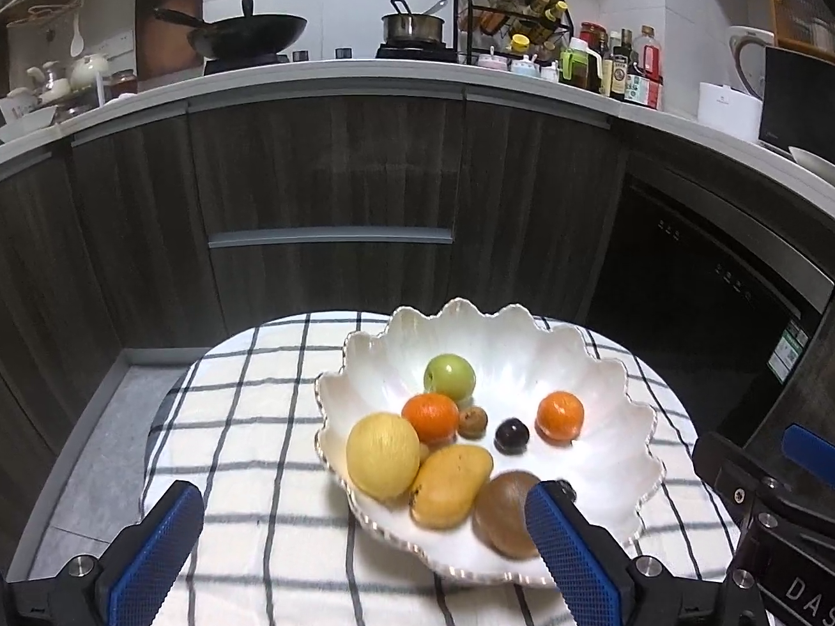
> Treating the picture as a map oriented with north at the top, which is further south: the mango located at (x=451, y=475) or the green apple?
the mango
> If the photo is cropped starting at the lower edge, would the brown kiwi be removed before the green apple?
yes
